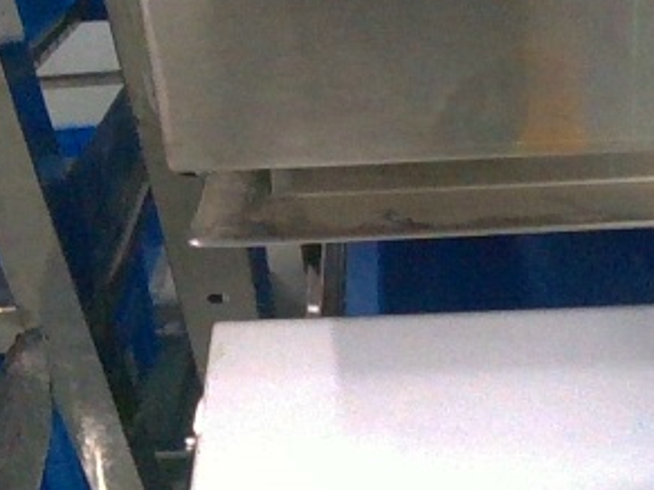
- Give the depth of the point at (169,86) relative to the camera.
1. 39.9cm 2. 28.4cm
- 2
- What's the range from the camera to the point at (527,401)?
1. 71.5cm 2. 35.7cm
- 2
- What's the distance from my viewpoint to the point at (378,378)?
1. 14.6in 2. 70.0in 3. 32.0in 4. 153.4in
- 1
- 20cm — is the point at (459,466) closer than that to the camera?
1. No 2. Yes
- 1
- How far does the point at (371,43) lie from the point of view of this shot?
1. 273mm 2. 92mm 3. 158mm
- 1
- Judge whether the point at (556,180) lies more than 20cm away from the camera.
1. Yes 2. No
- 1
